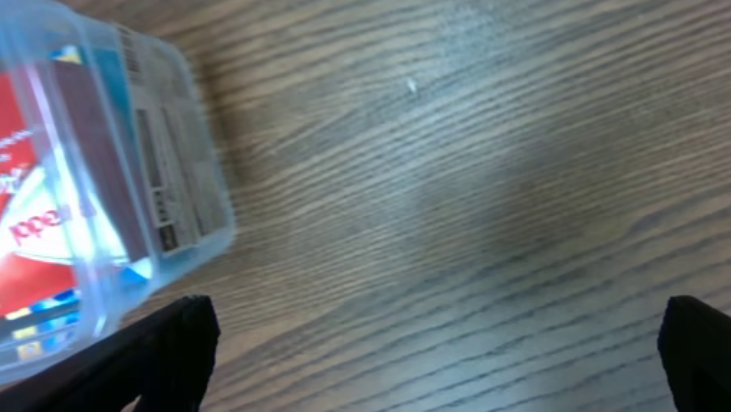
The container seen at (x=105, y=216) appears at a camera distance of 0.16 meters.
Horizontally, the container is offset from the gripper to the left.
